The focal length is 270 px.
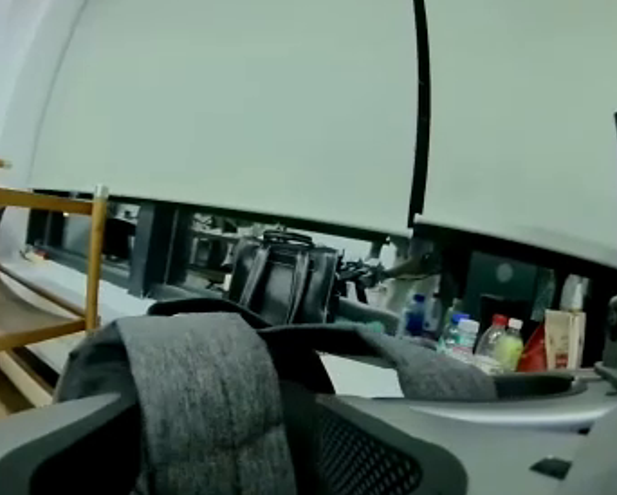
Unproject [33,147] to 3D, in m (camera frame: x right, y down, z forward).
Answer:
(-1.373, -0.560, 0.913)

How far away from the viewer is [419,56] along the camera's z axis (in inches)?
26.88

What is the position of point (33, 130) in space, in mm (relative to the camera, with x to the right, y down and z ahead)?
(-1365, -646, 895)

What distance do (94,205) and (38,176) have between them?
3.760 ft

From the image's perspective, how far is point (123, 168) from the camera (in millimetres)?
810

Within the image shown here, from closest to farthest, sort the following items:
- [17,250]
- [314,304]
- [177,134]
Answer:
[314,304], [177,134], [17,250]

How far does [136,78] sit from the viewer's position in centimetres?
82.6

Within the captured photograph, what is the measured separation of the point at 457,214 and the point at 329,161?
0.34m

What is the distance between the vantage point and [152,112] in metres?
0.80

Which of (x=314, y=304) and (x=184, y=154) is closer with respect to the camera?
(x=314, y=304)

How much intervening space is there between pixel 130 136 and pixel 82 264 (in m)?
0.67

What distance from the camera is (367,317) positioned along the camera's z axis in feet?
3.75

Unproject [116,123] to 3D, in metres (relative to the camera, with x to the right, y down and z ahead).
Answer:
(-0.710, -0.497, 0.830)

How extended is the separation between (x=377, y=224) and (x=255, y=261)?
309 millimetres

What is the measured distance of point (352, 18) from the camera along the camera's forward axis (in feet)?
2.33

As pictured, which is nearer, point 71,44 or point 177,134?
point 177,134

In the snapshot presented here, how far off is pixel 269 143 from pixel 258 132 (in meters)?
0.05

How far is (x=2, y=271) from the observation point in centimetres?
48.2

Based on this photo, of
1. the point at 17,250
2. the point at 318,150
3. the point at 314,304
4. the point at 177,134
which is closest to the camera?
the point at 314,304

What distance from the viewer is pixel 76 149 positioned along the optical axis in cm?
86.5

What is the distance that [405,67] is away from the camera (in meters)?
0.68

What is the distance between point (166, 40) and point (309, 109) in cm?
67.8

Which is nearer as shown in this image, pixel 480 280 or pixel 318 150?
pixel 318 150
